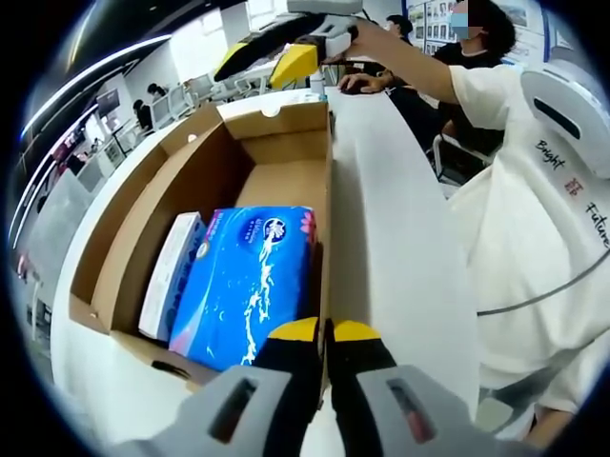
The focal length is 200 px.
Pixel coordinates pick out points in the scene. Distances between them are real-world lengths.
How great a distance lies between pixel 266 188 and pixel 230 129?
10.7cm

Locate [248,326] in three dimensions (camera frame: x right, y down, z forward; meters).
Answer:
(-0.043, 0.056, 0.106)

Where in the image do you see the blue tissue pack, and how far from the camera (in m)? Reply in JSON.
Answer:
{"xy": [250, 283], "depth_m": 0.122}

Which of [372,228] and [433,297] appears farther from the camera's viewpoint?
[372,228]

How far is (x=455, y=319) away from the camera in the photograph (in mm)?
145

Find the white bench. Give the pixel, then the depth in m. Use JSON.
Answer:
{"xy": [400, 257], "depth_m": 0.190}

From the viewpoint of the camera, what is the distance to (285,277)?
12.6 cm

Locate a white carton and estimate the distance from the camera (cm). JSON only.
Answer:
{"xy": [172, 274], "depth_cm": 12.4}

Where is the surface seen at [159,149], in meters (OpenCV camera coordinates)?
(-0.290, -0.151, 0.253)

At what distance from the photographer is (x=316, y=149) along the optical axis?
0.896 ft

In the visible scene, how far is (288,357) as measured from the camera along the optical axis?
2.60 inches

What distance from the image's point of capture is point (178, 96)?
6.621ft

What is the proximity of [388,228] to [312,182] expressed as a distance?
0.379ft

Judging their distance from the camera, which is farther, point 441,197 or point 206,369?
point 441,197

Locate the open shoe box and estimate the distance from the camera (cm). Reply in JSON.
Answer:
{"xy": [286, 152], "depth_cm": 28.0}

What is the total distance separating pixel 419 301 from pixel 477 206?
0.169 m

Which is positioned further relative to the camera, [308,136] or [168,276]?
[308,136]

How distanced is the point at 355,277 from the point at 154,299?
178mm

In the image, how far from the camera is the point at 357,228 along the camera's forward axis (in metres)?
0.214

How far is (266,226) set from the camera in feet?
0.481

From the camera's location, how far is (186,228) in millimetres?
147
